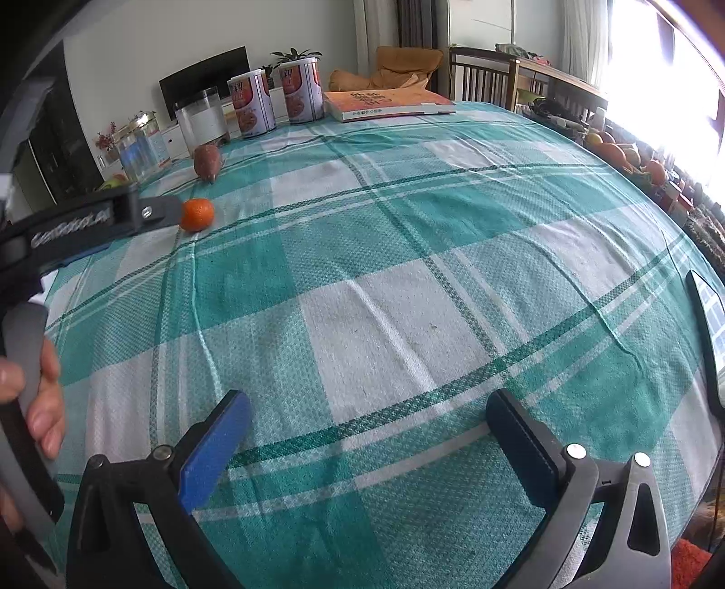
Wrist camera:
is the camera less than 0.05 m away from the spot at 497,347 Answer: no
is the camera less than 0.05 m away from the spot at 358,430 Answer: no
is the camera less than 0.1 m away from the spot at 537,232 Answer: no
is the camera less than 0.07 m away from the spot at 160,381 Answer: no
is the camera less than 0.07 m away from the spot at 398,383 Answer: no
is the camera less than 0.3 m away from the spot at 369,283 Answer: yes
